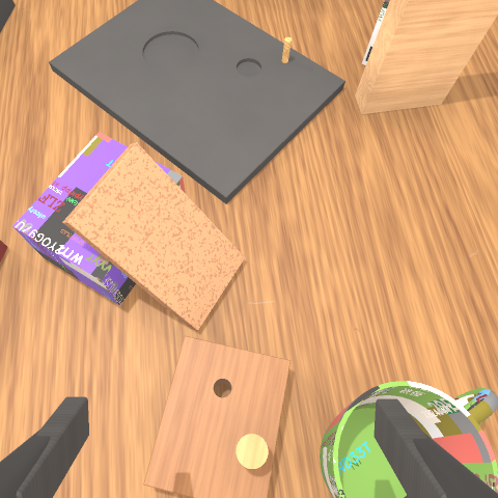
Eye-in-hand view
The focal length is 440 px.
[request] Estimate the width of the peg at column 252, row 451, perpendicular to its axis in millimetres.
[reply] 15
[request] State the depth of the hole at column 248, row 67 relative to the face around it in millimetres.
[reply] 4
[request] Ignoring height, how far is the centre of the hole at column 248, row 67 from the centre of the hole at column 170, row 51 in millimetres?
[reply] 67
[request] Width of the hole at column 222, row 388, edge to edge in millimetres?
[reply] 10
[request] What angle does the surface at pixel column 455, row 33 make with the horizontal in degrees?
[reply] 90
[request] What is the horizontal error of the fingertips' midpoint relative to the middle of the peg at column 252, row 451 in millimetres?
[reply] 15
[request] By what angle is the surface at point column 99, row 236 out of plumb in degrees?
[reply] 45
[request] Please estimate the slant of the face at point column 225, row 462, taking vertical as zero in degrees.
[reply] 90
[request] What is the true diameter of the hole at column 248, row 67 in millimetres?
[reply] 21
